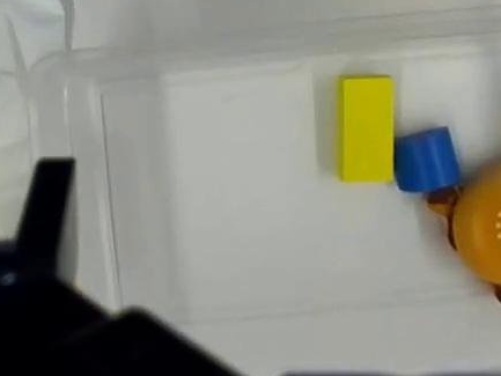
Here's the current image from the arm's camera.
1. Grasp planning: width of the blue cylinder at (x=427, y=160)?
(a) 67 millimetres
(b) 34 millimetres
b
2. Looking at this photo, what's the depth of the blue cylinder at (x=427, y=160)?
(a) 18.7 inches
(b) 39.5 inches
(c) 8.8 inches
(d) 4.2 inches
a
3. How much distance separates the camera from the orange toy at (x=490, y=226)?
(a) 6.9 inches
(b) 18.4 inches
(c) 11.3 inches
b
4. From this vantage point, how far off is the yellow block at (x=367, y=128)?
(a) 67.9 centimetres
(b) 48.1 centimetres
b
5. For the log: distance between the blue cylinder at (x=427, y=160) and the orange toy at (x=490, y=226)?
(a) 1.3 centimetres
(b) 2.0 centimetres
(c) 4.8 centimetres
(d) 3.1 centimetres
c
